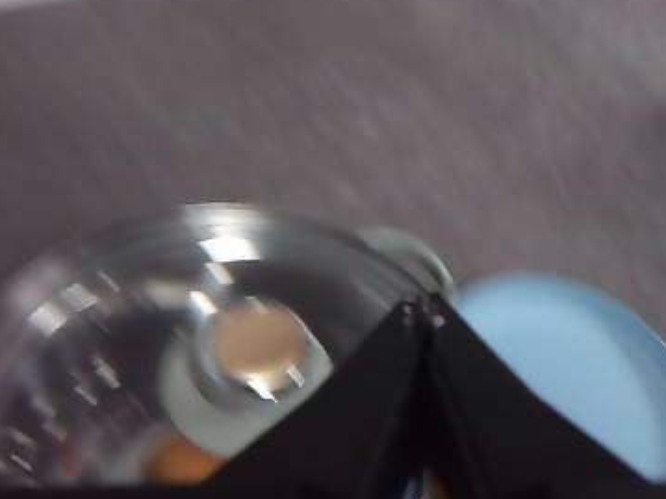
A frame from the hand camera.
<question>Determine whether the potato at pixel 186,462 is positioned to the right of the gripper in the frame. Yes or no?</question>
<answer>No.</answer>
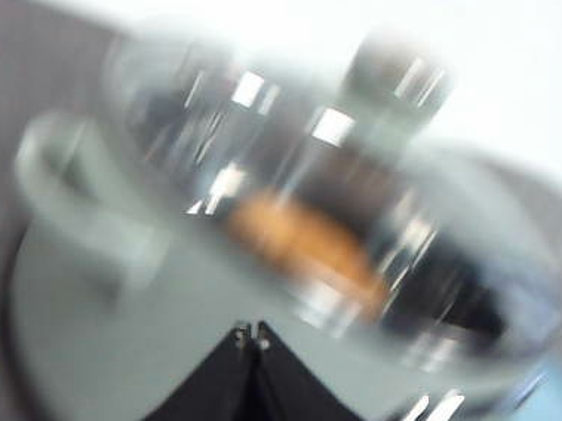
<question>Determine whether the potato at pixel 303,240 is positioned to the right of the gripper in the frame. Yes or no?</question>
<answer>Yes.</answer>
